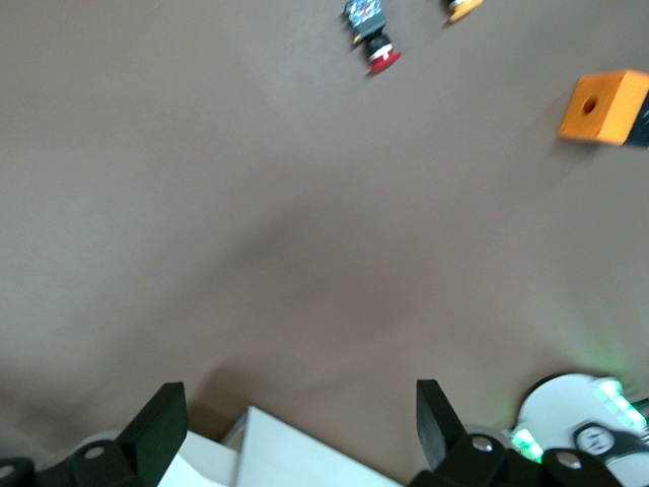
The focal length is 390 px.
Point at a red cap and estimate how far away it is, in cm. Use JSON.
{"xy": [381, 63], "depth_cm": 44.9}
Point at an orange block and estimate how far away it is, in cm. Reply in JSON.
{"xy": [606, 100], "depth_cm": 43.9}
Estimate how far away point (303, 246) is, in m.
0.54
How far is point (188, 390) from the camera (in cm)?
59.8
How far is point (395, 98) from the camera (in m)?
0.48
